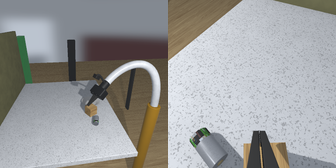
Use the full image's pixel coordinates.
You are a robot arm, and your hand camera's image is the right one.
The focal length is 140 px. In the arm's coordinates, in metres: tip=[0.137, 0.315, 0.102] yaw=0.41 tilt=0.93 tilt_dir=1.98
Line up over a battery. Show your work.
Battery: pixel (208, 148)
Where the gripper would land if it went straight down: (256, 145)
Gap right in the image ≈ -0.077 m
Gap up in the image ≈ -0.010 m
Image right, in the arm's axes = (cos(yaw), sin(yaw)) = (cos(0.41), sin(0.41)) = (0.917, 0.399)
Image up, in the arm's axes = (-sin(yaw), cos(yaw)) = (-0.399, 0.917)
Move = gap right × image right + gap up × image up = -0.077 × (0.917, 0.399) + (-0.010) × (-0.399, 0.917) = (-0.067, -0.040) m
New position = tip + move = (0.137, 0.315) + (-0.067, -0.040) = (0.070, 0.275) m
Length of the move = √((-0.067)² + (-0.040)²) = 0.078 m
Lined up already (within 0.02 m)? 0.078 ≥ 0.02, so no
